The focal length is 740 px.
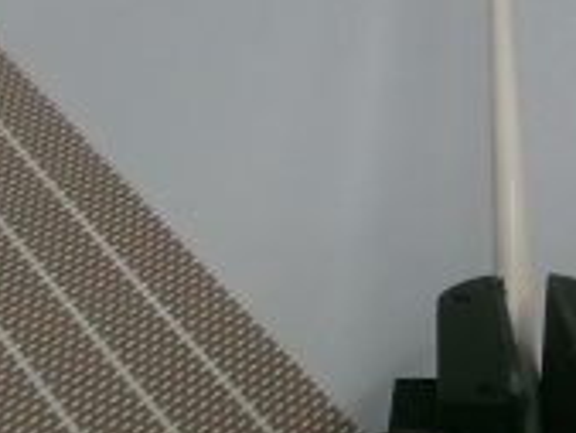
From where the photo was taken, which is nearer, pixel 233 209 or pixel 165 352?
pixel 165 352

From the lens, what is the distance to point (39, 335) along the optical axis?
0.156 metres

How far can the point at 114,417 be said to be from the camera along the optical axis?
14.4 cm

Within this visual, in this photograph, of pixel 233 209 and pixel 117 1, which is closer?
pixel 233 209

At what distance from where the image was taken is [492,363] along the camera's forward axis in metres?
0.078

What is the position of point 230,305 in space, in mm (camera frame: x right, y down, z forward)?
(-11, 18, 156)

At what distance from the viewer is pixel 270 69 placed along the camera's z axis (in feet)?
0.652

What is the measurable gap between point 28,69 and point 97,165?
0.038 meters

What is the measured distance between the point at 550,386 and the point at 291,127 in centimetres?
11.2

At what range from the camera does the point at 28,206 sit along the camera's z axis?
177 mm

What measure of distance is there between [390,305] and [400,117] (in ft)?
0.176

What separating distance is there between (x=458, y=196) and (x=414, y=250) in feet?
0.061

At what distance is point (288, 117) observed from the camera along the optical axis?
0.616 ft

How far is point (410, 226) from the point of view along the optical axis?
165 mm

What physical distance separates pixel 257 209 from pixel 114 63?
0.061 meters

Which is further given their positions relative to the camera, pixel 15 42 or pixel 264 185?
pixel 15 42

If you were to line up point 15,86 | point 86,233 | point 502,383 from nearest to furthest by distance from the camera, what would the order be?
point 502,383
point 86,233
point 15,86

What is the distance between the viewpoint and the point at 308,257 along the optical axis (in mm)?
162

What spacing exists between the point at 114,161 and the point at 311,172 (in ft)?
0.147

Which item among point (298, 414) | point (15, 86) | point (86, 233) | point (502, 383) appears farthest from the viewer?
point (15, 86)

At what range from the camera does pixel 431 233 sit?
0.534ft

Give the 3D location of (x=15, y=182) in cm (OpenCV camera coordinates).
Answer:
(-5.8, -0.7, 18.1)

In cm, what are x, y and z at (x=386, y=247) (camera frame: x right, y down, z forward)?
(2.2, 0.7, 16.2)
